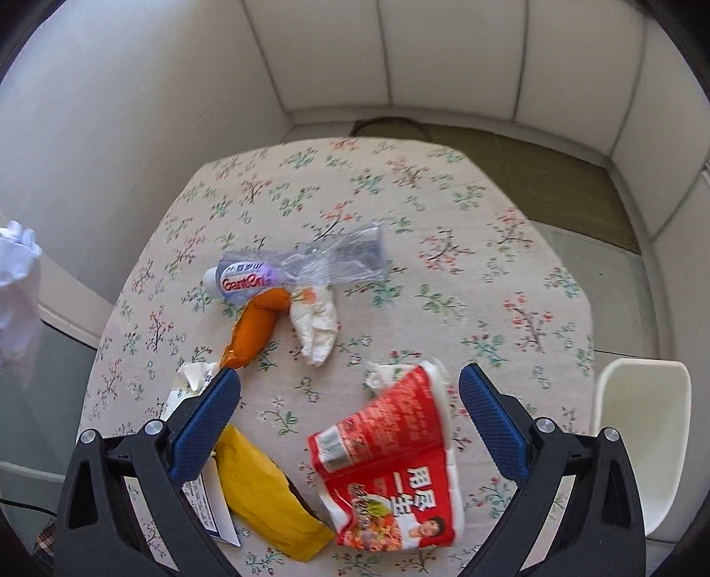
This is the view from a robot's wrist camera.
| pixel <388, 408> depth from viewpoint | 5.6 inches |
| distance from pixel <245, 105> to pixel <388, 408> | 34.6 inches |
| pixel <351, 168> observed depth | 12.4 inches |
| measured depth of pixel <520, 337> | 8.1 inches |
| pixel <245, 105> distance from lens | 25.4 inches |
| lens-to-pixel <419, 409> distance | 5.6 inches |
